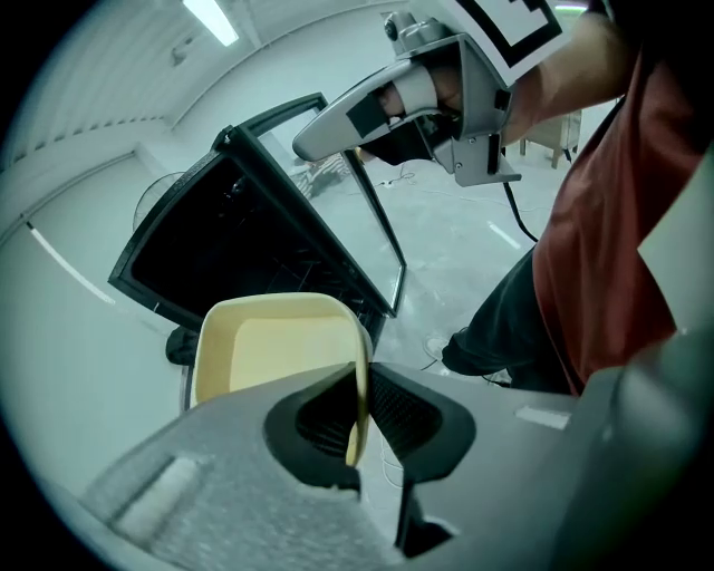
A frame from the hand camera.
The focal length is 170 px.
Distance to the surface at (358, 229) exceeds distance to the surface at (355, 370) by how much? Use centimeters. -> 62 cm
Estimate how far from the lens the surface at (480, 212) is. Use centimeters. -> 110 cm
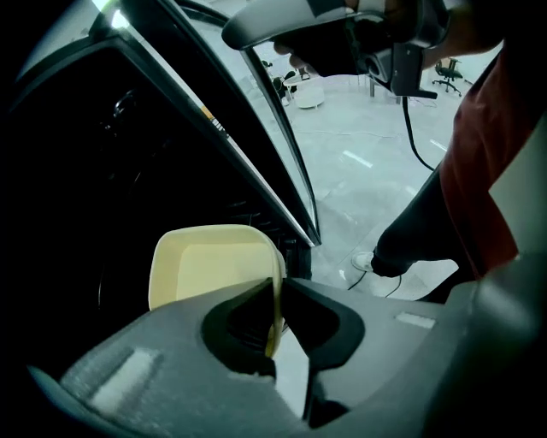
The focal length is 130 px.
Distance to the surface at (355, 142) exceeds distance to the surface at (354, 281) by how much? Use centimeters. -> 38 cm
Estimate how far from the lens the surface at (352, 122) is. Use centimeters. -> 117 cm
